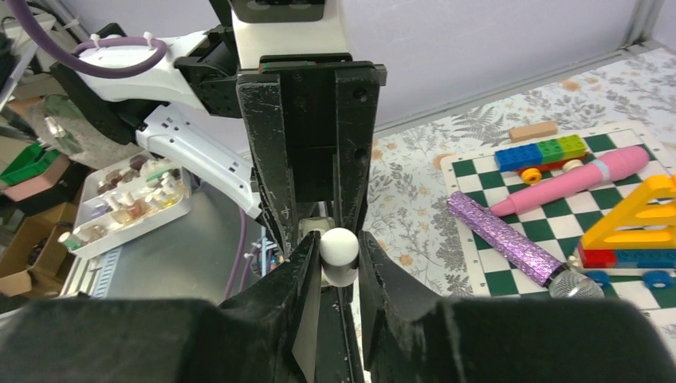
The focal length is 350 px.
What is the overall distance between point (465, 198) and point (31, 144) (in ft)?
8.729

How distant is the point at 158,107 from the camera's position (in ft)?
1.491

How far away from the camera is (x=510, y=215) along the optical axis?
53.8cm

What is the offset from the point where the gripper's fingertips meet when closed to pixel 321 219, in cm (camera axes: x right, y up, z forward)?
(-1.1, 0.4, 5.1)

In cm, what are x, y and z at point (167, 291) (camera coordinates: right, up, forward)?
(-32.6, -18.0, 64.0)

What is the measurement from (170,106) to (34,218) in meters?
2.152

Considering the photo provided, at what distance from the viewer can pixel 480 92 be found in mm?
777

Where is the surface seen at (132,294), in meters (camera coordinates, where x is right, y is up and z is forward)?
(-0.404, -0.191, 0.661)

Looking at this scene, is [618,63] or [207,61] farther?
[618,63]

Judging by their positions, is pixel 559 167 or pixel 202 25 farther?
pixel 202 25

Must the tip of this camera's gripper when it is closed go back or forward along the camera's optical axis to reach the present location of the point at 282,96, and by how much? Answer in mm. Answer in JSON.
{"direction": "forward", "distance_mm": 31}

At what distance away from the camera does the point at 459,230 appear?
549 mm

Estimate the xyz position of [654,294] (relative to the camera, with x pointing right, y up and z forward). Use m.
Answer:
(0.387, -0.122, 0.422)

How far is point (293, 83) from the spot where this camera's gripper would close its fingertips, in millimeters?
83

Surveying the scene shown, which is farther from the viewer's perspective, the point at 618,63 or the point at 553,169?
the point at 618,63

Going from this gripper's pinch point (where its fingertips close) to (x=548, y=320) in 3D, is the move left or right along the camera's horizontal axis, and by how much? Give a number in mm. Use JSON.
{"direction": "right", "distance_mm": 20}

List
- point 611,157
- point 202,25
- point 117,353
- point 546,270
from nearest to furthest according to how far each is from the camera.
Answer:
point 117,353 < point 546,270 < point 611,157 < point 202,25

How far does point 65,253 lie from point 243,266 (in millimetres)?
1847

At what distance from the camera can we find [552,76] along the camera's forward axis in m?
0.724

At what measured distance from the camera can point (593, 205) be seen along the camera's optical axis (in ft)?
1.675

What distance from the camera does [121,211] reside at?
756 mm

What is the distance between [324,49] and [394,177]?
19.37 inches

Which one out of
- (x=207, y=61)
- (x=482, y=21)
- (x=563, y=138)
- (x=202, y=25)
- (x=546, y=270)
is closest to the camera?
(x=207, y=61)

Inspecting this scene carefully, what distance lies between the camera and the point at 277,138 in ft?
0.578

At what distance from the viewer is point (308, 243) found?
0.123m

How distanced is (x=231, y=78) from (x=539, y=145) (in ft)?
1.600

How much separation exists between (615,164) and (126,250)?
3.013ft
